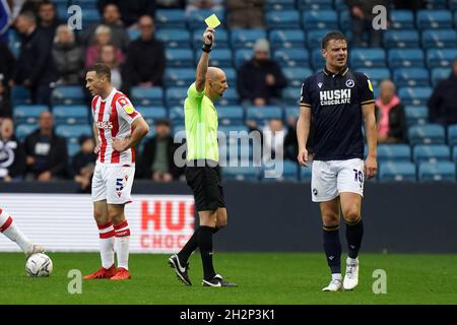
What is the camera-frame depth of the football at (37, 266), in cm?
1277.3
